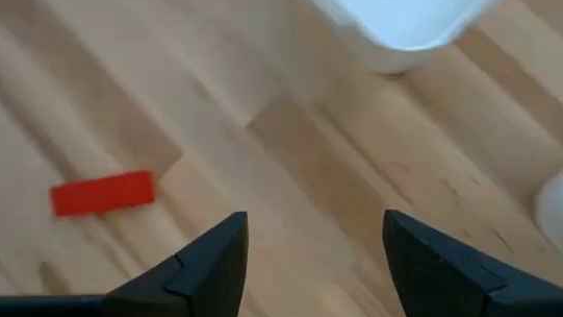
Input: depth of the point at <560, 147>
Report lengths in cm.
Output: 20.2 centimeters
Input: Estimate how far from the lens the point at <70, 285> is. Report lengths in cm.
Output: 26.3 centimeters
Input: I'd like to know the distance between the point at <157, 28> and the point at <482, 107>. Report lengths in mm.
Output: 231 millimeters
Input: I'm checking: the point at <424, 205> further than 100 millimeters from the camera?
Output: yep
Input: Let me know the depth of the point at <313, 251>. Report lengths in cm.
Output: 22.9 centimeters
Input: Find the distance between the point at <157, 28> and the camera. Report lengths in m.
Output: 0.251 meters
